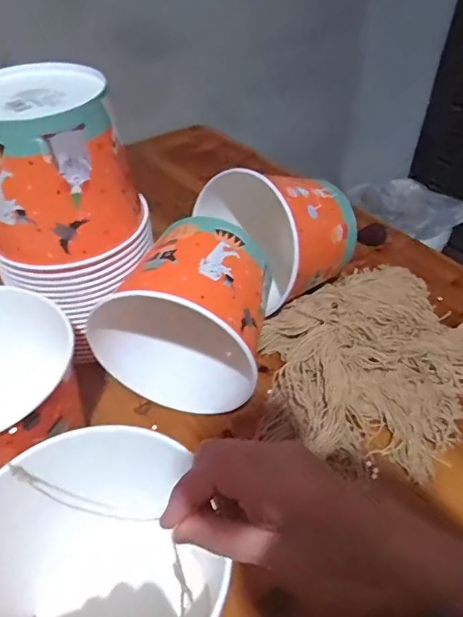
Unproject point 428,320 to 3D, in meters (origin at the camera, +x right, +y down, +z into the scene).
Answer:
(0.232, 0.014, 0.569)

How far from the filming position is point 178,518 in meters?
0.256

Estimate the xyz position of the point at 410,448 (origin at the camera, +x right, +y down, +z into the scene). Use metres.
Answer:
(0.171, 0.134, 0.461)

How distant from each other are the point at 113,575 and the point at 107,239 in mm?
292

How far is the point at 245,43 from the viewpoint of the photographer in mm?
1484

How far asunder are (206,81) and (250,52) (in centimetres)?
19.0

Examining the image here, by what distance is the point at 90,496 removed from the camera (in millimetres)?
328

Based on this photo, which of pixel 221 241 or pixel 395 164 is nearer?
pixel 221 241

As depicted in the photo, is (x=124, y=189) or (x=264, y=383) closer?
(x=124, y=189)

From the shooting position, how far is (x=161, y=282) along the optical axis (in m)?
0.403

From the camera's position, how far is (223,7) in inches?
55.39

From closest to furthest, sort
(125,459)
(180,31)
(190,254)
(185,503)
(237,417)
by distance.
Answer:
(185,503)
(125,459)
(190,254)
(237,417)
(180,31)

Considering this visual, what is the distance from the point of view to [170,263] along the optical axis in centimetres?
42.5

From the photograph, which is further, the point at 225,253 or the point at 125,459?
the point at 225,253

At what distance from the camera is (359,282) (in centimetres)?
60.6

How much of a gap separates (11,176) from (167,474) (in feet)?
0.896

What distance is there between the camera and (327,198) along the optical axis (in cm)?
54.3

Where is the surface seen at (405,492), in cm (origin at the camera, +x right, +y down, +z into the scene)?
(15.8, 16.7, 43.9)

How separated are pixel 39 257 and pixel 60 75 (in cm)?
16.5

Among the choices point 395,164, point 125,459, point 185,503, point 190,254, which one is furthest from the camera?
point 395,164

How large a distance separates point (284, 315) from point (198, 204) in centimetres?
16.4

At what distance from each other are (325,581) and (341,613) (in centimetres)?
2.3

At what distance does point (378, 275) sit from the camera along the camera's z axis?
0.610 m
